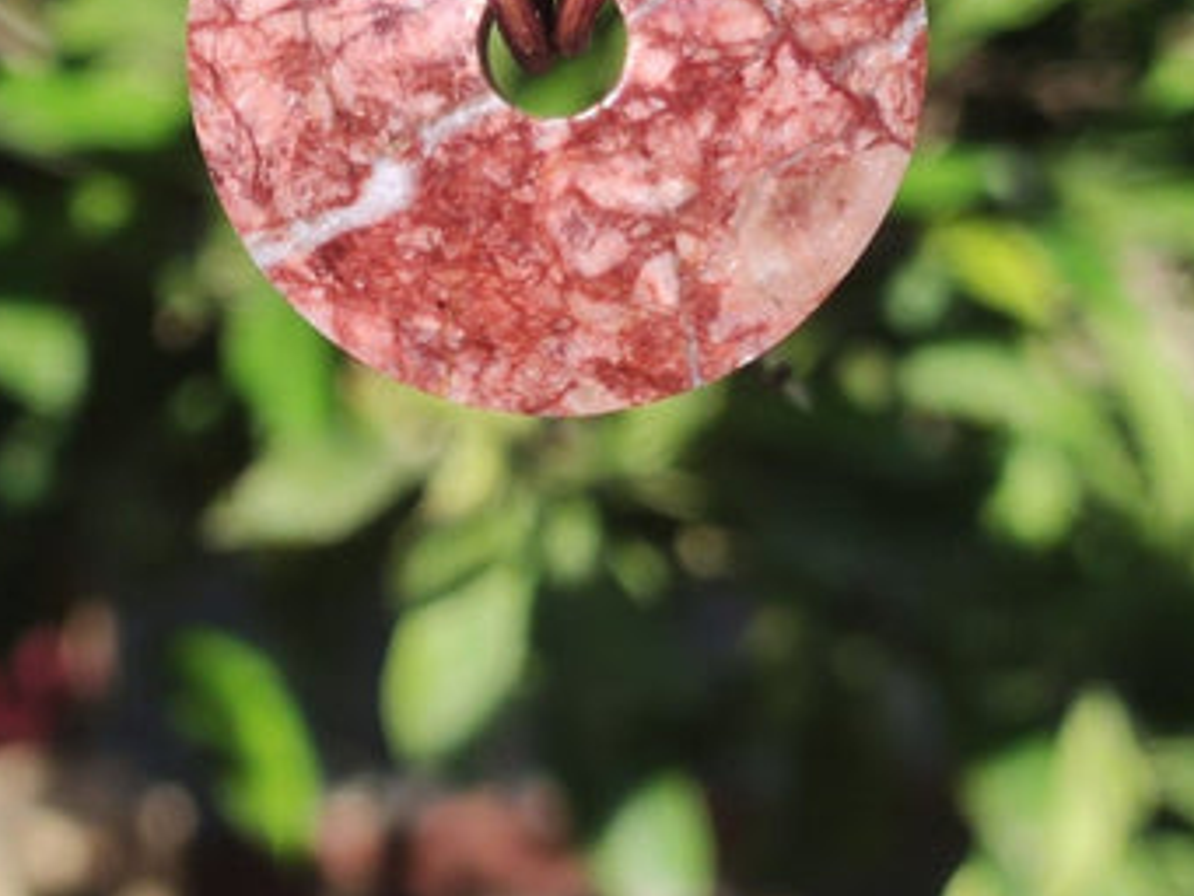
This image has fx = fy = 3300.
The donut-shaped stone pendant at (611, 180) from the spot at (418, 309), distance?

14 mm

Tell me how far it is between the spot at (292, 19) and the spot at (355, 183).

10 mm

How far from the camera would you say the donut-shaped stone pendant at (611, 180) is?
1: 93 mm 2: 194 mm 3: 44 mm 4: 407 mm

2

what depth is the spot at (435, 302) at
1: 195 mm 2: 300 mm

1

